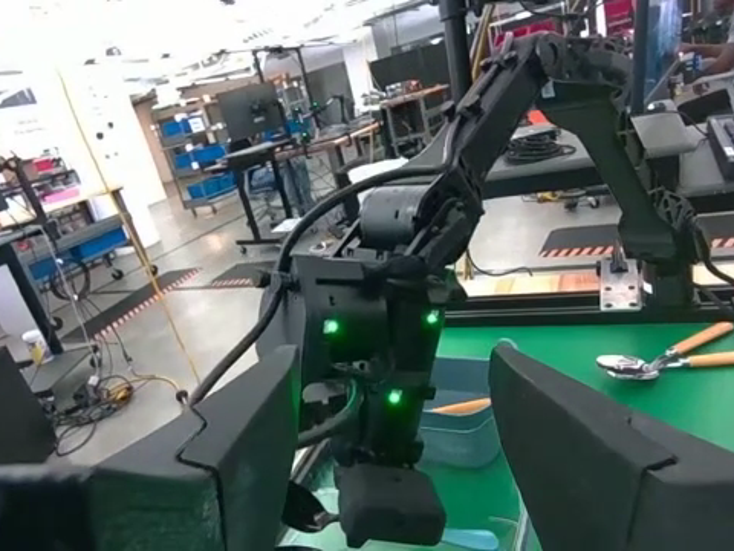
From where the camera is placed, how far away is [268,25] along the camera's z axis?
18.059 ft

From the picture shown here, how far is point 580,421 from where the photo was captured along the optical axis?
0.072 m

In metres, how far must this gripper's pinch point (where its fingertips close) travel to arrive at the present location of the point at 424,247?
0.215

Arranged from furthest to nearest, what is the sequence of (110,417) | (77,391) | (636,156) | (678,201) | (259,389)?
(77,391) > (110,417) > (678,201) > (636,156) > (259,389)

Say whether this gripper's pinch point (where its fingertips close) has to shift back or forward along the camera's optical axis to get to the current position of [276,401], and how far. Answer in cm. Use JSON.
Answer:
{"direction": "back", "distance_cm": 3.0}

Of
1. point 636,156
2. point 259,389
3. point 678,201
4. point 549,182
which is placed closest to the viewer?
point 259,389

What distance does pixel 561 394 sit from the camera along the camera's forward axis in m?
0.081

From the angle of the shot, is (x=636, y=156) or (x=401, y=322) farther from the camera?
(x=636, y=156)

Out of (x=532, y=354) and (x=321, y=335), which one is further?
(x=532, y=354)

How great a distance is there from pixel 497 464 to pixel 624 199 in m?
0.330

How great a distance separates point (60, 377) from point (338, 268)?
10.567 ft

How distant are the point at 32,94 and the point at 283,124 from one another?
264.4cm

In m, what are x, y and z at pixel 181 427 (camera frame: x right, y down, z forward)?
(-0.026, 0.021, 0.067)

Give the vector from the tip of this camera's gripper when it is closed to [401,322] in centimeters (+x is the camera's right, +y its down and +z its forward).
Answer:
(1.6, 1.1, 22.3)

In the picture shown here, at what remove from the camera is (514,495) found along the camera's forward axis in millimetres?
455

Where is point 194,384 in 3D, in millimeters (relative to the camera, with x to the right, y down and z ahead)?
(-959, 609, 2716)

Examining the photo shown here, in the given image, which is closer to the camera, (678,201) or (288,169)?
(678,201)

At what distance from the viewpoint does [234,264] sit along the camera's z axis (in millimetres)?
4737

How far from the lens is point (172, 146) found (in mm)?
5951

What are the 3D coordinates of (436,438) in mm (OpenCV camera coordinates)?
(67, 158, 482)

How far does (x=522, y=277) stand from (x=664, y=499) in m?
0.846

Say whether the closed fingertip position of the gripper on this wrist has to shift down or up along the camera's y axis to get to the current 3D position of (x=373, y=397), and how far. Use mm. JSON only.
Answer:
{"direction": "down", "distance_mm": 63}

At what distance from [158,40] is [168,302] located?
3140 mm

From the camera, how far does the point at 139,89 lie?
5.595 m

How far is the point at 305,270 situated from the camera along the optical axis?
29.4cm

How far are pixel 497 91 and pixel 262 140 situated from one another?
15.386 feet

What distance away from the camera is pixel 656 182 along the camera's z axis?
0.564m
